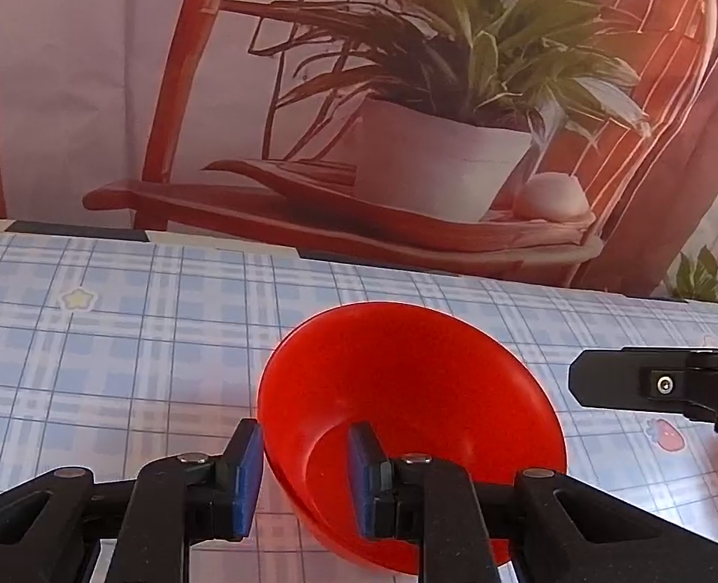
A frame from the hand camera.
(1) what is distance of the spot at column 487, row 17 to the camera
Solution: Approx. 13.4 inches.
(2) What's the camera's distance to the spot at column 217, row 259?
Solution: Approx. 12.4 inches.
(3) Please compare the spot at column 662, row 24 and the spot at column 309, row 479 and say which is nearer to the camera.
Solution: The spot at column 309, row 479.
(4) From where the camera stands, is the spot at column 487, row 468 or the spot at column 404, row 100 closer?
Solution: The spot at column 487, row 468.
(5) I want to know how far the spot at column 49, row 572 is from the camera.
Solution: Approx. 2.3 inches.
